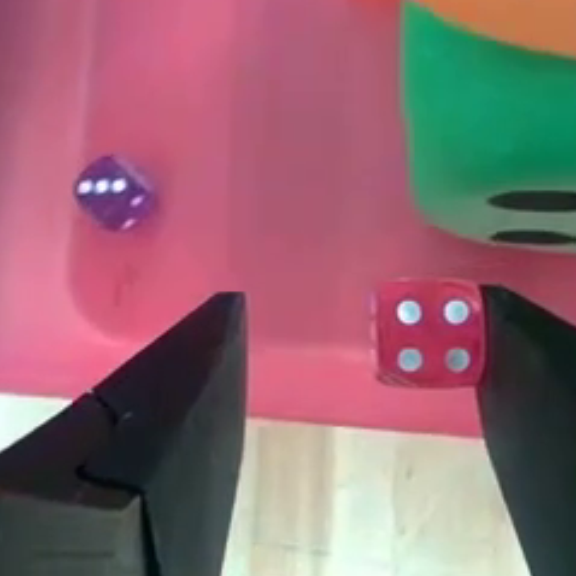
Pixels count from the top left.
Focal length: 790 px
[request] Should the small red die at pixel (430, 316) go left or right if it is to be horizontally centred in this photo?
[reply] left
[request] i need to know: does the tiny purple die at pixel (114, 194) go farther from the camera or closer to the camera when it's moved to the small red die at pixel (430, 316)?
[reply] closer
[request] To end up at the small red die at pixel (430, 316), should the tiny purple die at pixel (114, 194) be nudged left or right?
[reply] right
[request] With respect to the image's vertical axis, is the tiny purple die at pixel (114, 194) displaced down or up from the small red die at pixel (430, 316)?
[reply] up
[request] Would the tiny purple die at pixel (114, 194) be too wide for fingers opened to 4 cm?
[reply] no
